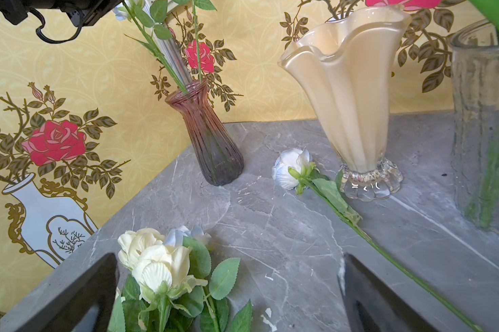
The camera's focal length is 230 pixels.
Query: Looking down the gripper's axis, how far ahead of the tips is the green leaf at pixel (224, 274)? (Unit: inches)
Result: approximately 5.2 in
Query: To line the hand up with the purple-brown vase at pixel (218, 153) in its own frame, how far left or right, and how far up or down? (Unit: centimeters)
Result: 1.6 cm to the left / 16.7 cm down
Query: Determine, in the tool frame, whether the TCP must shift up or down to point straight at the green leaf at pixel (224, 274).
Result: down
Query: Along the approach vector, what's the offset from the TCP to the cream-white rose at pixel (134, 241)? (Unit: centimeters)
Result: approximately 17.6 cm
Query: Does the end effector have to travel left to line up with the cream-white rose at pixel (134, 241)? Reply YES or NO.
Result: YES
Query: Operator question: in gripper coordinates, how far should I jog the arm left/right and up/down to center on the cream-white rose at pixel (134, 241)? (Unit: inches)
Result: 5.4 in to the left / 7.8 in down
